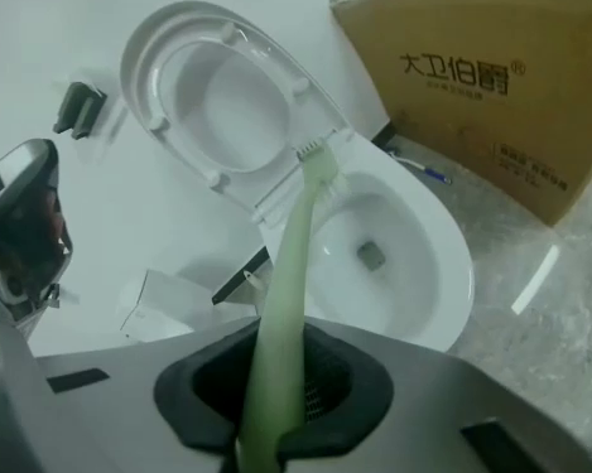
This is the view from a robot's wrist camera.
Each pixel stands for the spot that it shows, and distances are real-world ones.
[request] How far is the point at (118, 197) located from the point at (408, 83)?
[reply] Somewhere around 1170 mm.
[request] What's the range from the camera to the point at (118, 197)?
[reply] 558 mm or so.
[request] Which is closer: the point at (192, 226), the point at (244, 114)?
[reply] The point at (244, 114), I think.
[request] Please tell me the depth of the point at (407, 80) as seen from the camera.
[reply] 487 mm or so.
[request] Along the viewing direction, how far away is the point at (309, 165)?
[reply] Somewhere near 241 mm.
[request] distance from camera to the point at (283, 92)?
[reply] About 347 mm.
